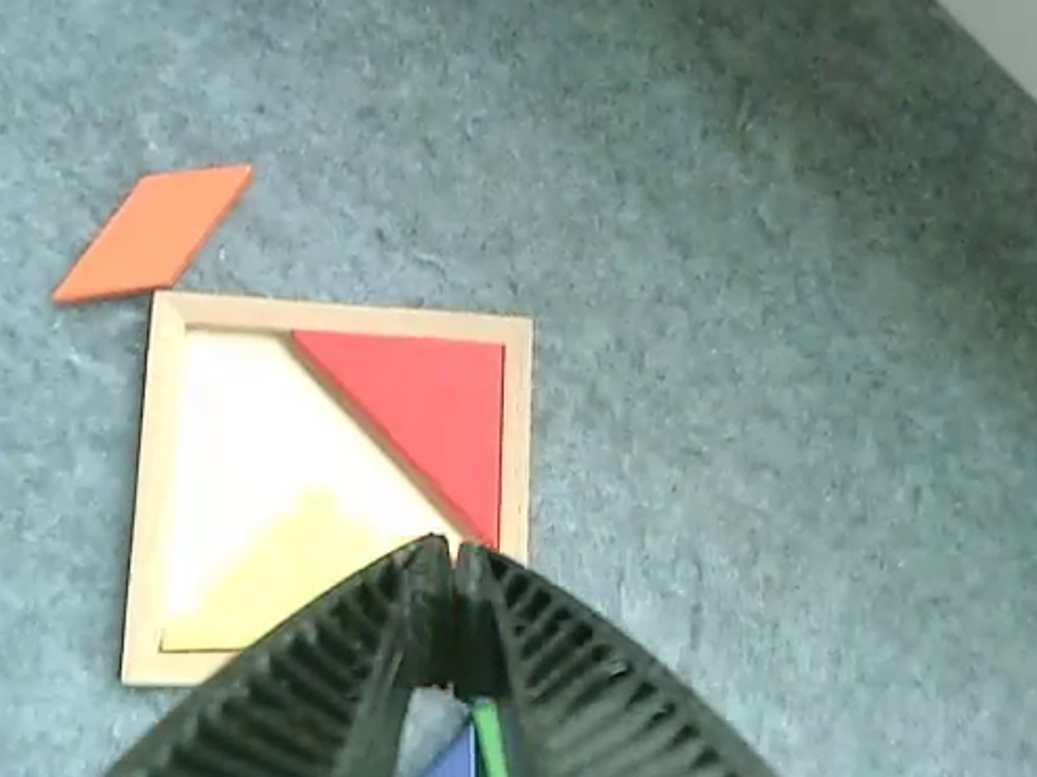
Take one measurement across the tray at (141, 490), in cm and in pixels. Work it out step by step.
Actual span ~ 12.2 cm
Opposite edges: (137, 487), (528, 515)
Apparent span = sqrt((528 - 137)**2 + (515 - 487)**2) = 392 px
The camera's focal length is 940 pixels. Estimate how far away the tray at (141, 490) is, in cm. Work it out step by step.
Distance = focal length * actual span / apparent span = 940 * 12.2 / 392 = 29.3 cm
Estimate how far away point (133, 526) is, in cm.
29.3
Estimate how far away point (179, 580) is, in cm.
28.7
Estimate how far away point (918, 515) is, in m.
0.344
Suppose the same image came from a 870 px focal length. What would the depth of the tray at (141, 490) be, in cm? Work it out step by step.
Distance = focal length * actual span / apparent span = 870 * 12.2 / 392 = 27.1 cm
